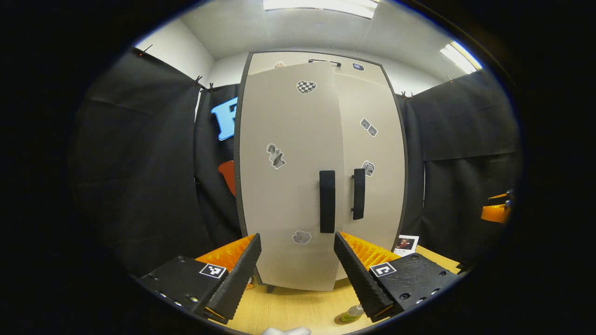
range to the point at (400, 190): 39.1 centimetres
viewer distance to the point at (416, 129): 100.3 centimetres
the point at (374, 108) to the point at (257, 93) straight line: 33.1 centimetres
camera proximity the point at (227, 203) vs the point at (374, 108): the point at (374, 108)
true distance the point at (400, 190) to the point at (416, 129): 107.3 centimetres
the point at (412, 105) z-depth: 100.5 centimetres
